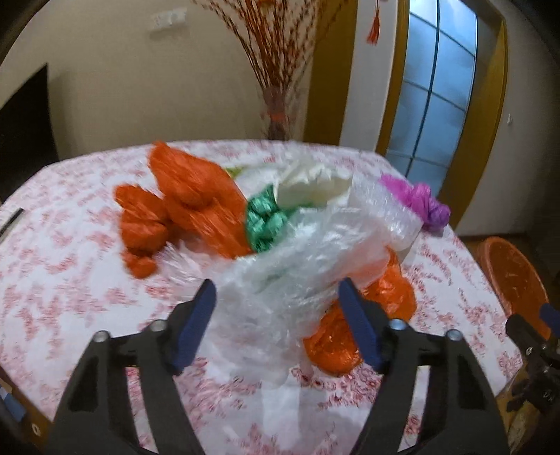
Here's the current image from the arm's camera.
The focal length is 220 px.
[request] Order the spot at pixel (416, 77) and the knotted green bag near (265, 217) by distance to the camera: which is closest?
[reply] The knotted green bag near (265, 217).
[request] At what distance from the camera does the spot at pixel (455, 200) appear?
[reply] 1.299 meters.
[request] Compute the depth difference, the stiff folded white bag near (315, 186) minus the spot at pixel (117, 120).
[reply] -0.513 meters.
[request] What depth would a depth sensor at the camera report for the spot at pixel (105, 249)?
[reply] 0.191 meters.
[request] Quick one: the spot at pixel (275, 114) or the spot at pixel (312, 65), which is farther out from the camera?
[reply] The spot at pixel (312, 65).
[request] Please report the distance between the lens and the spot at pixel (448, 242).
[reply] 0.261 meters.
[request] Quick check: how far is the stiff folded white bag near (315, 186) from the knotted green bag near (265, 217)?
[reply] 0.053 meters.
